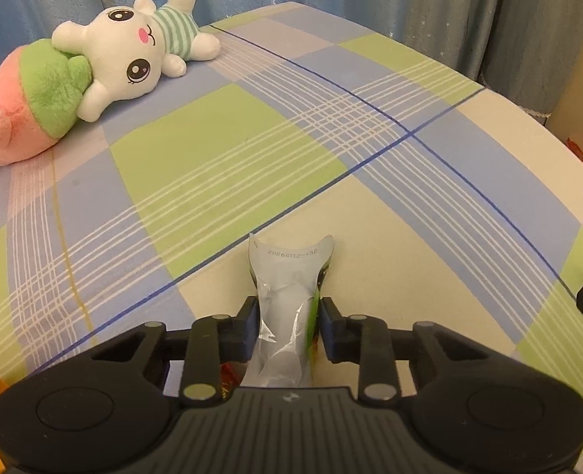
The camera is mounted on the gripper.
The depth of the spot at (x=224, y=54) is 0.345 metres.
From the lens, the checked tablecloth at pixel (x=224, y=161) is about 0.240 metres away.
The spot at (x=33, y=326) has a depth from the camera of 0.171 metres.
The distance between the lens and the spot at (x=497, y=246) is 0.187 metres.
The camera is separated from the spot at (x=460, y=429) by 0.045 metres.
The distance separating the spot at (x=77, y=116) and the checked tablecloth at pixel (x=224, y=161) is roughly 0.205 metres.
